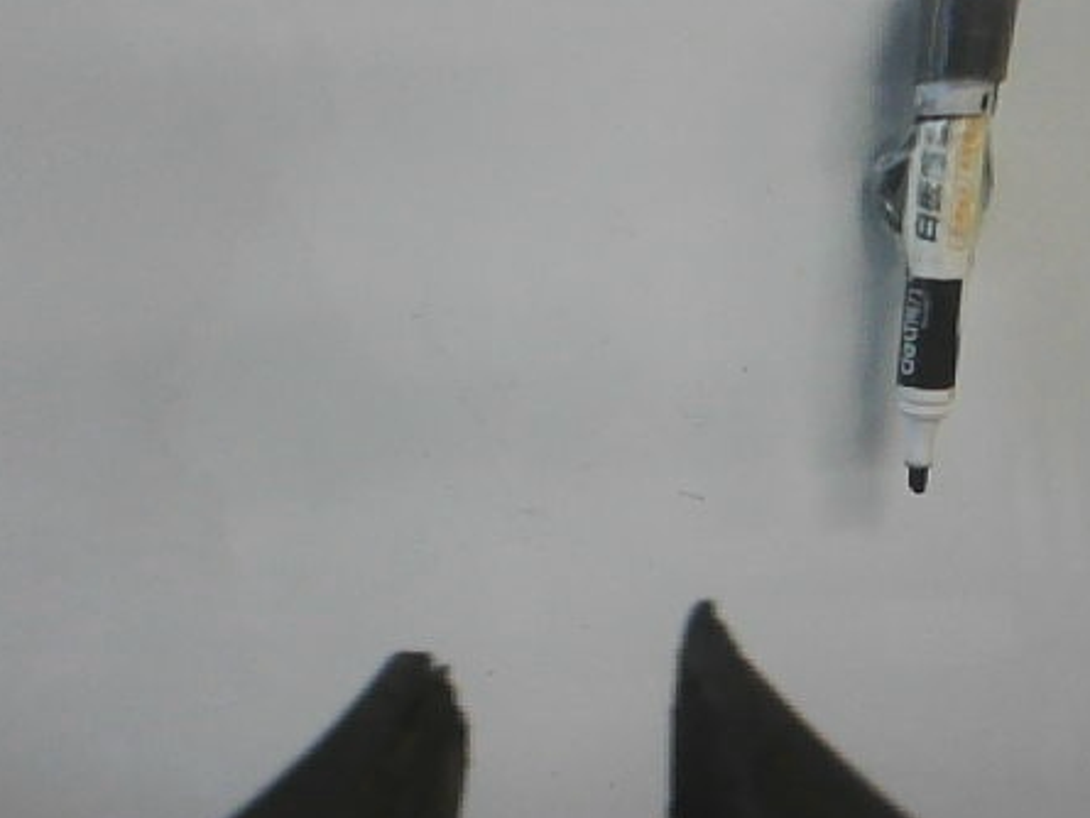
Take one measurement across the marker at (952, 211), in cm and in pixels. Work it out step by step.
Real size ≈ 1.9 cm
Edges: (903, 204), (981, 216)
Apparent size = sqrt((981 - 903)^2 + (216 - 204)^2) = 79 px
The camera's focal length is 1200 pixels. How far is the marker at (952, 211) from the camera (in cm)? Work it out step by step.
Depth = focal length * real size / apparent size = 1200 * 1.9 / 79 = 28.9 cm
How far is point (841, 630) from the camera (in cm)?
36.5
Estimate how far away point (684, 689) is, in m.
0.114
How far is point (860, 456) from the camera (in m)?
0.345
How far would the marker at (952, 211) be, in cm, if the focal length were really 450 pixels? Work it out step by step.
Depth = focal length * real size / apparent size = 450 * 1.9 / 79 = 10.8 cm
